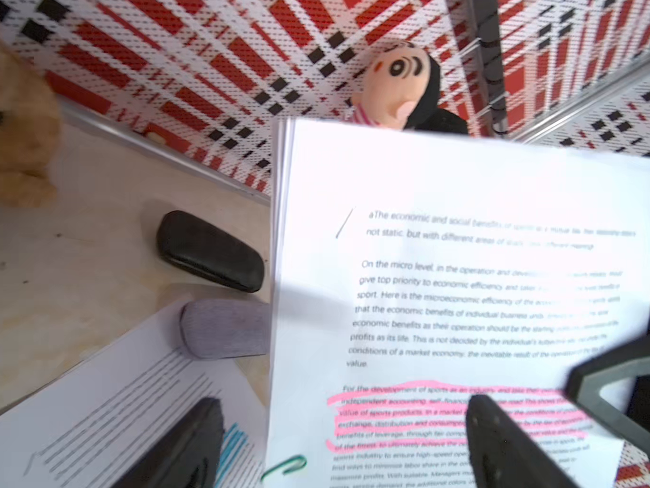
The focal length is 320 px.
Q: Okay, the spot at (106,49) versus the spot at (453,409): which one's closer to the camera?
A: the spot at (453,409)
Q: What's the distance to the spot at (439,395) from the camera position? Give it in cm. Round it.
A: about 14 cm
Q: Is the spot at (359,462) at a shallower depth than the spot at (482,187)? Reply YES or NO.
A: NO
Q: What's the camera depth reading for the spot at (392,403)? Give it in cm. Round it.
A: about 14 cm
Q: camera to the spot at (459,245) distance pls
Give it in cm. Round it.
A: about 13 cm
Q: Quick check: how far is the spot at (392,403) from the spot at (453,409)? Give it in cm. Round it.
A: about 3 cm
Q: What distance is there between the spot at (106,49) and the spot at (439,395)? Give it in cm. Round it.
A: about 47 cm
